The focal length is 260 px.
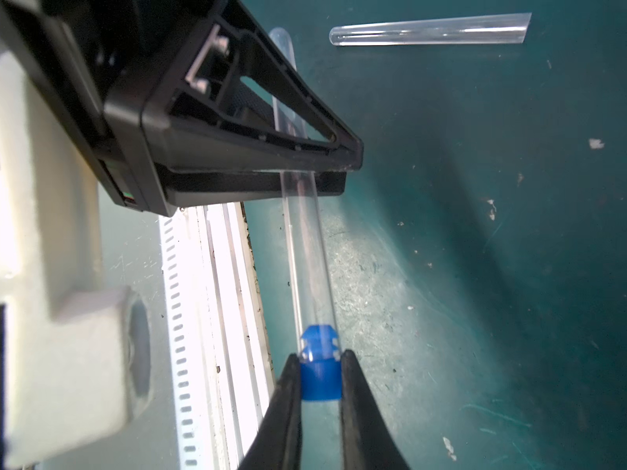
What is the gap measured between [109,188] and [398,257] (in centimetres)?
17.5

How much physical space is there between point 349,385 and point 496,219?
14.5 centimetres

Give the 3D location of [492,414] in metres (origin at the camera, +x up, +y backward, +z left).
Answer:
(-0.098, -0.161, -0.106)

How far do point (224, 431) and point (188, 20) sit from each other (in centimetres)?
29.9

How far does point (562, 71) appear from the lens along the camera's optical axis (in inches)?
6.17

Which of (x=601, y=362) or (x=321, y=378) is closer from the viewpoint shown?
(x=321, y=378)

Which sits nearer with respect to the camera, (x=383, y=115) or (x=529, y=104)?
(x=529, y=104)

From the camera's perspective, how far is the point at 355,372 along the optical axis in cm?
8.8

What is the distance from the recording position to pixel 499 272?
0.540 feet

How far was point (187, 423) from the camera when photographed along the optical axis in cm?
28.5

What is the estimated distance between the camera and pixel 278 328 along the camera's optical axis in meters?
0.24

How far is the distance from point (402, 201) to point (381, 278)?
0.183 ft

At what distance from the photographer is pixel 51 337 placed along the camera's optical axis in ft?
0.20

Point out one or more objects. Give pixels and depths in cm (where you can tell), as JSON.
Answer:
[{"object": "bright blue stepped stopper", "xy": [320, 378], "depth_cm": 8.9}, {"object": "tube", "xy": [307, 252]}]

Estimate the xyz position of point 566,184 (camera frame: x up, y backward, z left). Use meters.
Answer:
(0.028, -0.152, -0.148)

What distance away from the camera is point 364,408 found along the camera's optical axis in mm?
75

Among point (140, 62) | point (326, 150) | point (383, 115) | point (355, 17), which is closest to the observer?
point (140, 62)

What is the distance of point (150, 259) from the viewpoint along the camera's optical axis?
0.35 metres
